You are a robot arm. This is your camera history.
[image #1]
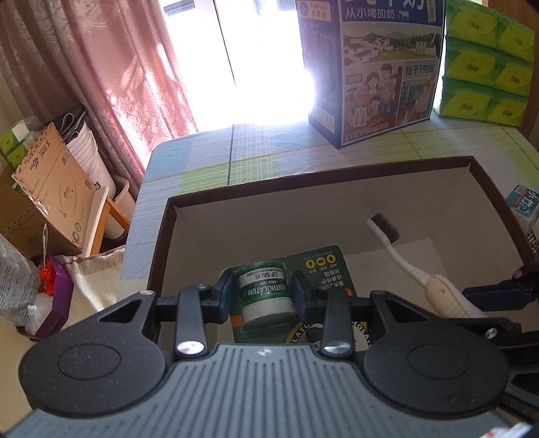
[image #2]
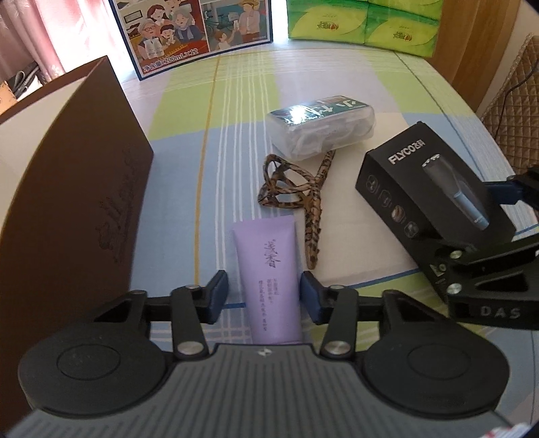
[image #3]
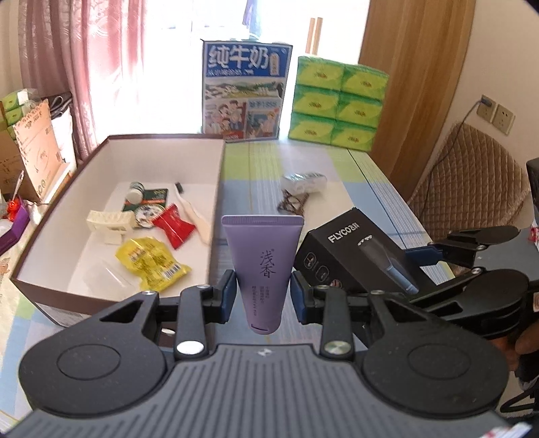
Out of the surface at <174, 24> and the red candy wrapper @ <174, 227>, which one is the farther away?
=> the surface at <174, 24>
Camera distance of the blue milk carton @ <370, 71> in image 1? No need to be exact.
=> approximately 26 cm
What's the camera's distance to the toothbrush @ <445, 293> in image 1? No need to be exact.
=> approximately 12 cm
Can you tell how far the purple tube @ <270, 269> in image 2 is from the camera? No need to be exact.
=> approximately 15 cm
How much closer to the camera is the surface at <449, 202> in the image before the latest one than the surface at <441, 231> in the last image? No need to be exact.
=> 66 cm
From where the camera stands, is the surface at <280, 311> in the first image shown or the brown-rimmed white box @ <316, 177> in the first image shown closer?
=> the surface at <280, 311> in the first image shown
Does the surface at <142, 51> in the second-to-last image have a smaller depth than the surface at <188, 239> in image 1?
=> no
